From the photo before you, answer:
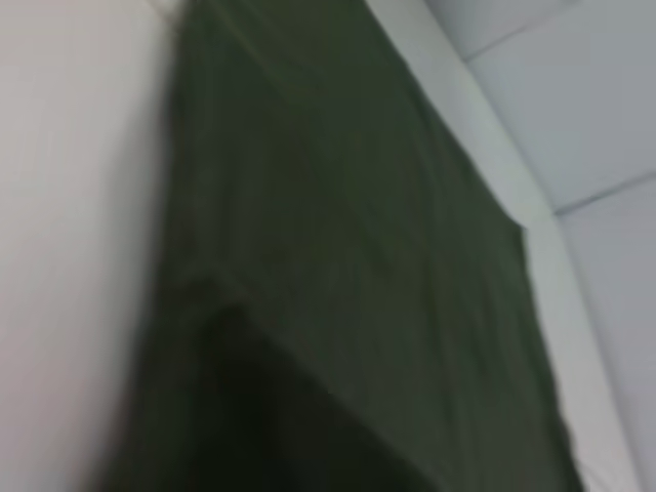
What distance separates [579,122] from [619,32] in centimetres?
14.7

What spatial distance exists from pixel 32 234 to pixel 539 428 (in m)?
0.43

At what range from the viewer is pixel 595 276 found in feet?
3.30

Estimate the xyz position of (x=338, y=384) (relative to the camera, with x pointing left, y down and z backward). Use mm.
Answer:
(-8, 58, -269)

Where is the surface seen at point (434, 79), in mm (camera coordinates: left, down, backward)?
(-126, -190, -697)

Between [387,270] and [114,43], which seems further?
[387,270]

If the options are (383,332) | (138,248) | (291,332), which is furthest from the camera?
(383,332)

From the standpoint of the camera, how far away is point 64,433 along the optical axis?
159 mm

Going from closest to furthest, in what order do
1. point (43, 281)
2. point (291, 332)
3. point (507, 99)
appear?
point (43, 281) → point (291, 332) → point (507, 99)

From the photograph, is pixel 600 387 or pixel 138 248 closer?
pixel 138 248

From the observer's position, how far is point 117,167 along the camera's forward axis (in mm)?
213

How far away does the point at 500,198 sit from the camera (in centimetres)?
74.4

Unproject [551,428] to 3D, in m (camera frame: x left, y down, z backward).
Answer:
(-0.192, 0.149, -0.524)

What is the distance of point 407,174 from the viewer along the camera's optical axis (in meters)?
0.47

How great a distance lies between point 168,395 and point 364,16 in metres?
0.44

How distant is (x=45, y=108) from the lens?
19.7 cm

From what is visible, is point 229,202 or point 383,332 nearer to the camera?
point 229,202

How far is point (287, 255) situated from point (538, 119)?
80.5 cm

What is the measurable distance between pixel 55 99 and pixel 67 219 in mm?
43

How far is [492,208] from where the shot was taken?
66.5 cm

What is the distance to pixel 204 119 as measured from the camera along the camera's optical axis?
0.882ft

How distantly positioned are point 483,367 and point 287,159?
224mm

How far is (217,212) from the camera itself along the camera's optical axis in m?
0.25
